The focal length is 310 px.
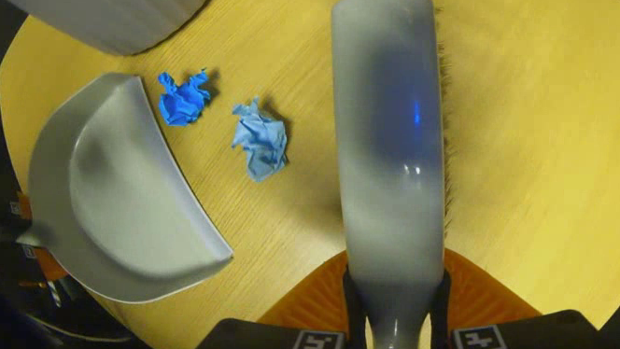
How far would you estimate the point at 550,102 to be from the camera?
0.579 feet

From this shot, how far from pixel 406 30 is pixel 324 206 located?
0.521 feet

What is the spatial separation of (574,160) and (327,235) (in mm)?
214

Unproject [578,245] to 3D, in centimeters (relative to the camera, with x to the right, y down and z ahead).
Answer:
(22.1, 8.5, 17.5)

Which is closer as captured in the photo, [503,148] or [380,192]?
[380,192]

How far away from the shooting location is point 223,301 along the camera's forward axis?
24.5 centimetres

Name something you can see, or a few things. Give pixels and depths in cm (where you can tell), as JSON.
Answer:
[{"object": "grey broom", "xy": [389, 132], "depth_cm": 9.2}, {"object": "dustpan", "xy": [119, 197]}, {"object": "paper balls", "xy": [183, 99], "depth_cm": 22.5}]

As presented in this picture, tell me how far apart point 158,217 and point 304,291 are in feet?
0.64

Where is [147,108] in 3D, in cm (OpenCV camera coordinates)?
(-15.9, -6.1, 25.1)

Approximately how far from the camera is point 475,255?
0.20 meters

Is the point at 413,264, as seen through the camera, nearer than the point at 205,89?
Yes

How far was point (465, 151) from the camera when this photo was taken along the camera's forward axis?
0.638 feet

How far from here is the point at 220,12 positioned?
23.5 cm

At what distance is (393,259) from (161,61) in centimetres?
27.9

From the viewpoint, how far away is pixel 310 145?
0.22 meters

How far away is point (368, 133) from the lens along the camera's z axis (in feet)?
0.31

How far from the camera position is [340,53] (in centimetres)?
9.6
